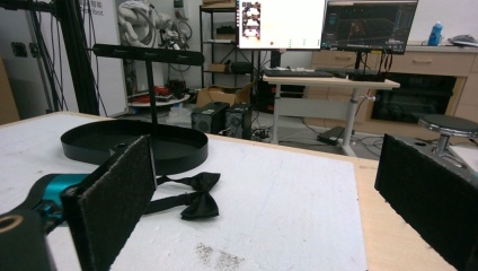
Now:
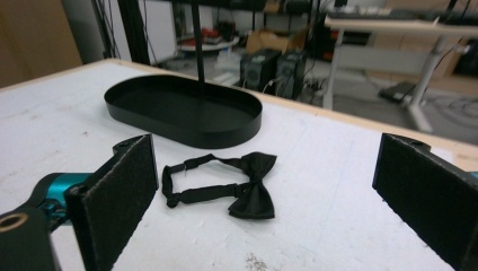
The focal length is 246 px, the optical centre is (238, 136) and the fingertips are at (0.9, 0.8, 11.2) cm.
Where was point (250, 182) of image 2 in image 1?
[198, 192]
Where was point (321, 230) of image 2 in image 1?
[256, 221]
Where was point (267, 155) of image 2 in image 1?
[213, 173]
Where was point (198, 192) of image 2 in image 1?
[154, 204]
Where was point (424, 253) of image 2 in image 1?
[330, 226]
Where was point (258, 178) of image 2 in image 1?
[205, 189]
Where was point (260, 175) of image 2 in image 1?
[207, 187]
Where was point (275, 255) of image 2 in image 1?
[220, 242]
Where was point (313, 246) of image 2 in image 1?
[250, 232]
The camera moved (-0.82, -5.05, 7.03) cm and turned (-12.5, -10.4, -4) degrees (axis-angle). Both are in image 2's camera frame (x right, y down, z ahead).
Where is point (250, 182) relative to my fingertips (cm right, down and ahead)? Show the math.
Match in image 1: (198, 192)
Lens distortion: small
Corrected for the turn = (198, 192) rotated by (12.5, 10.4, 4) degrees = (242, 136)
Shift in y = 136 - 182 = -46 px
Pixels from centre = 136 - 136 = 0 px
Depth = (focal length × move down - pixels from centre × move ahead) / shift = (246 × (-5.05) - 0 × 7.03) / (-46) = (-1242.3 - 0) / (-46) = -1242.3 / (-46) = 27.0 cm
Right of the camera = (x - centre x) × depth / focal length = (250 - 238) × 27.0 / 246 = 1.3 cm
Down from the camera = (y - centre y) × depth / focal length = (182 - 136) × 27.0 / 246 = 5.0 cm
Offset = (right, down, depth) - fingertips = (1.3, 5.0, 27.0) - (0.9, 0.8, 11.2) = (0.4, 4.2, 15.8) cm
Between the fingers? no
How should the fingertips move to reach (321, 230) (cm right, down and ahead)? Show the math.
Match in image 1: (256, 221)
Lens distortion: small
Corrected for the turn = (256, 221) rotated by (12.5, 10.4, 4) degrees = (296, 168)
Shift in y = 168 - 230 = -62 px
Pixels from centre = 168 - 136 = 32 px
Depth = (focal length × move down - pixels from centre × move ahead) / shift = (246 × (-5.05) - 32 × 7.03) / (-62) = (-1242.3 - 224.96) / (-62) = -1467.26 / (-62) = 23.7 cm
Right of the camera ≈ 8.2 cm
Down from the camera ≈ 9.2 cm
Offset = (right, down, depth) - fingertips = (8.2, 9.2, 23.7) - (0.9, 0.8, 11.2) = (7.3, 8.4, 12.5) cm
Between the fingers? no
